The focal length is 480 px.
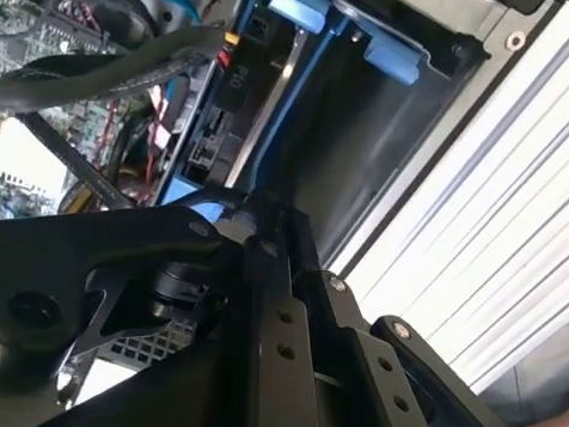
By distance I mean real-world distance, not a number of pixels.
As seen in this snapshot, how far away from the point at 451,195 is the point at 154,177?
0.21m

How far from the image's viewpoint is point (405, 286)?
15.59 inches

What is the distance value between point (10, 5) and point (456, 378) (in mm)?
292

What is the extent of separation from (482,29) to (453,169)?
0.720 feet

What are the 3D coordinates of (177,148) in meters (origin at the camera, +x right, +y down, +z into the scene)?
(-0.038, -0.023, 0.168)

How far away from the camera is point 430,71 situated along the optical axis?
15.1 cm

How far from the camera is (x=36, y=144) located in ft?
0.99

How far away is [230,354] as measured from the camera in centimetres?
8.7

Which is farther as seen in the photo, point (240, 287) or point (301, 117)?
point (301, 117)

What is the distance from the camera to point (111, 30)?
0.895 ft

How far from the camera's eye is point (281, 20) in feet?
0.47

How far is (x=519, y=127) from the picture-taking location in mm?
321

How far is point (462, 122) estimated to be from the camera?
145 mm

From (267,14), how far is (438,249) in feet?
0.91

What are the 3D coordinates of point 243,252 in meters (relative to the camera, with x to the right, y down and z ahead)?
(-0.011, 0.010, 0.121)

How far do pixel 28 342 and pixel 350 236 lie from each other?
122mm

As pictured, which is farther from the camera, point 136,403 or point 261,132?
point 261,132

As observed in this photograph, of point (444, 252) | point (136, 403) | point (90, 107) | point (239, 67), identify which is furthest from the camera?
point (444, 252)

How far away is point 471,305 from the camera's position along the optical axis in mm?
406

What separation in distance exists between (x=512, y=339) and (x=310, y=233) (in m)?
0.36

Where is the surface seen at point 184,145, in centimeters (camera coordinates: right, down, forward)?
(-3.5, -2.4, 16.6)

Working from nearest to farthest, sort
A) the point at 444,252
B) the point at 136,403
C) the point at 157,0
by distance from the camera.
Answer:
the point at 136,403 → the point at 157,0 → the point at 444,252

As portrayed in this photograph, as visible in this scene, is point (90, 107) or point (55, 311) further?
point (90, 107)
